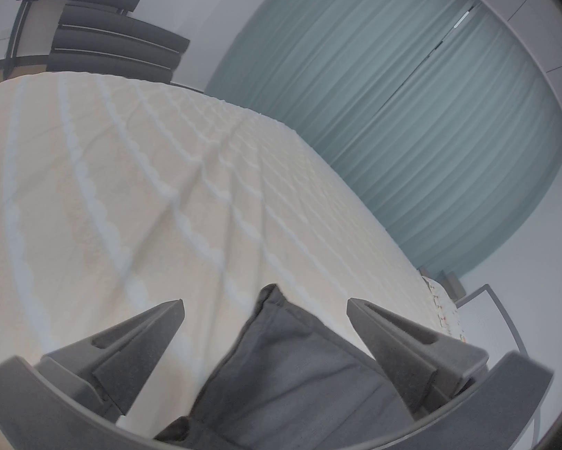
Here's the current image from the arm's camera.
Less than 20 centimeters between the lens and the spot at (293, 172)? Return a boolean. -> false
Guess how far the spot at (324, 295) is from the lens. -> 26.0 centimeters
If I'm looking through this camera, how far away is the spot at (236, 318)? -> 15.1 centimeters
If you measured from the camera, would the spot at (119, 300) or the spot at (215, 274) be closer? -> the spot at (119, 300)
